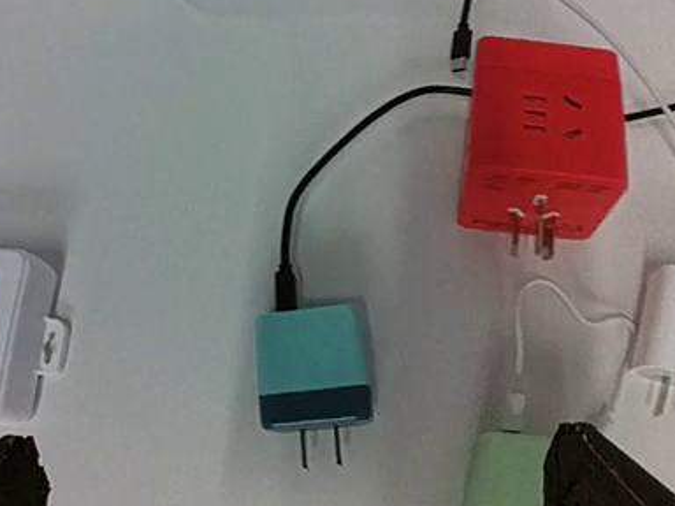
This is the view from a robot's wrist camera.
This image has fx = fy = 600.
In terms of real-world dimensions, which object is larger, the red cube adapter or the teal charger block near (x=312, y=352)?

The red cube adapter

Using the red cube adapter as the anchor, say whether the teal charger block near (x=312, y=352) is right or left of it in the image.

Left

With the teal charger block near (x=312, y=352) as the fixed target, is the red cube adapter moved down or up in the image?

Down

